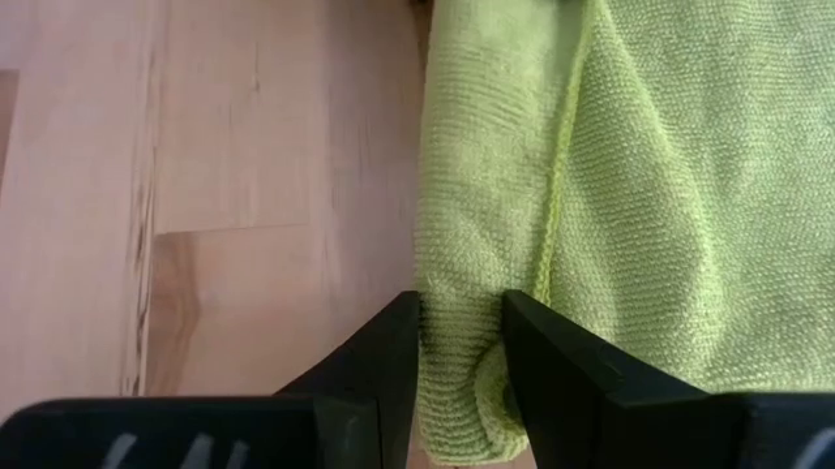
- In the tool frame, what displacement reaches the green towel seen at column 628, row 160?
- 4.9 centimeters right, 3.3 centimeters up, 2.5 centimeters forward.
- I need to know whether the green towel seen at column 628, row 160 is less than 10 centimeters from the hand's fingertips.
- Yep.
